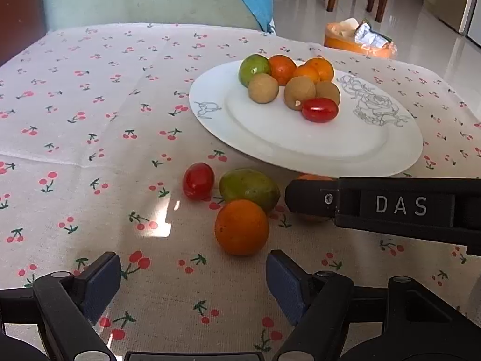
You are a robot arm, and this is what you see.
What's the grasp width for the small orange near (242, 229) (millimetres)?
28 mm

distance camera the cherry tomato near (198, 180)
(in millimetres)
211 mm

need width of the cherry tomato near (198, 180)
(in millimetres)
19 mm

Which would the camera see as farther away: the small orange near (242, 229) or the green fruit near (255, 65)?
the green fruit

